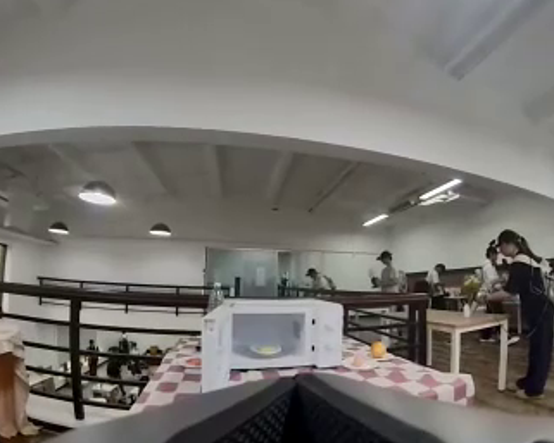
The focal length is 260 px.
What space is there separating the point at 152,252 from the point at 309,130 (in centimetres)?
418.6

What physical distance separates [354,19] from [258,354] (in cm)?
295.8

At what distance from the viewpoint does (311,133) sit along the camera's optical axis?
191.3 centimetres

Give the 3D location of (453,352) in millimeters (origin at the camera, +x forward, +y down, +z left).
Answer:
(1639, 1003, -1382)

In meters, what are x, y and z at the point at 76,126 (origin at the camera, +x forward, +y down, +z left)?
(1.618, -0.723, 1.452)

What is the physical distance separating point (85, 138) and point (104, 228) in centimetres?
369.5

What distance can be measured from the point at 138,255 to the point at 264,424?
217.50 inches

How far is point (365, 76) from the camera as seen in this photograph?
2.154 m

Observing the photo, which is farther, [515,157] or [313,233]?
[313,233]

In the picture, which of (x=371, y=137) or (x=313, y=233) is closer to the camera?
(x=371, y=137)

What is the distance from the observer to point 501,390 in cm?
166.5

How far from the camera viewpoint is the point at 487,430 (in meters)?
0.044

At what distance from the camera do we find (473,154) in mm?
2240

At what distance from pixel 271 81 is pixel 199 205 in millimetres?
3577

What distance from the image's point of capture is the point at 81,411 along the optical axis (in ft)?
4.112

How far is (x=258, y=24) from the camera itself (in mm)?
2053

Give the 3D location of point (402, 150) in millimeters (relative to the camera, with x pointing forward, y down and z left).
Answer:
(2049, -612, -1048)

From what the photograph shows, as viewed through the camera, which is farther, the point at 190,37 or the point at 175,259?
the point at 175,259

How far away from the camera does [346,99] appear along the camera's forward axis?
6.740ft

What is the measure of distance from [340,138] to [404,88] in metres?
0.996

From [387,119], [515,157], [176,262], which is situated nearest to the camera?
[387,119]

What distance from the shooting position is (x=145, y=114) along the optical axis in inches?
67.88

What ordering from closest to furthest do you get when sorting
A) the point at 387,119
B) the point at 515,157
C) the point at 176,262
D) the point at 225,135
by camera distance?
the point at 225,135 → the point at 387,119 → the point at 515,157 → the point at 176,262
